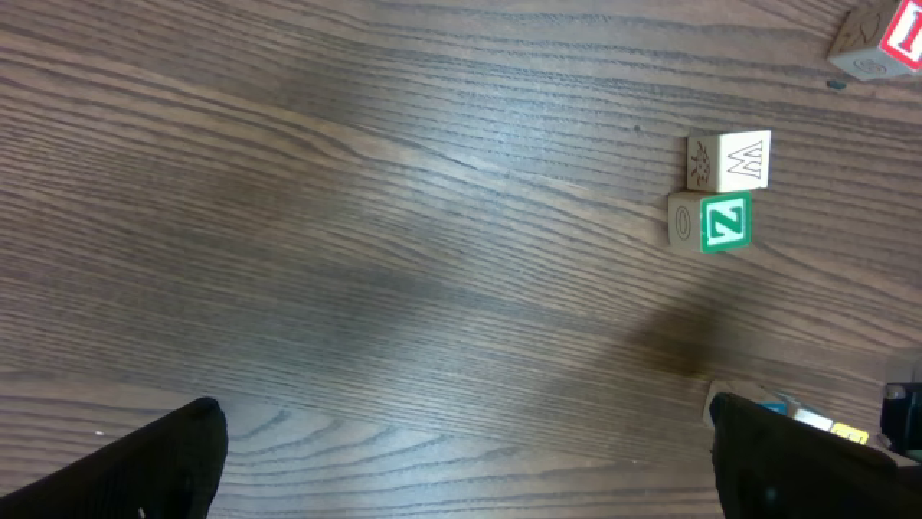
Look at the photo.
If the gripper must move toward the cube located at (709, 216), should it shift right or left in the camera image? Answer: right
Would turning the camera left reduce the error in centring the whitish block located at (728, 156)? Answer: no
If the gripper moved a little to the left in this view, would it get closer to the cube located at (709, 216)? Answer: no
